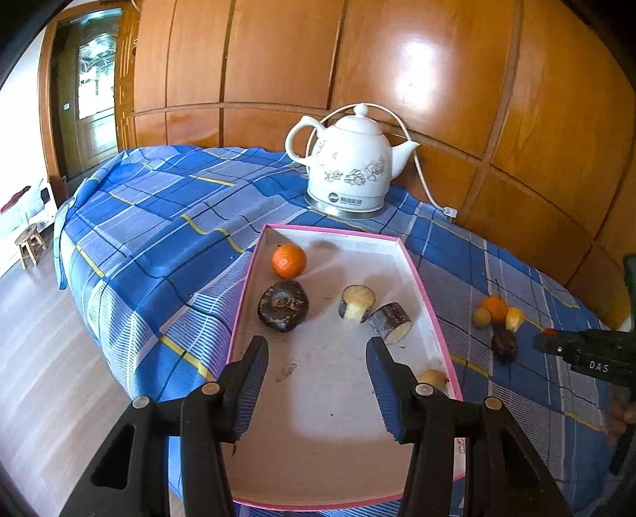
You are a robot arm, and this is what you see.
- the spot at [379, 313] z-depth: 219 mm
- est. distance the spot at [410, 168] to the spot at [453, 378]: 473 mm
- range to the spot at [453, 378]: 176 mm
- depth of the spot at [515, 224]: 420 mm
- depth at the spot at [318, 108]: 506 mm
- camera range to the spot at [352, 90]: 440 mm
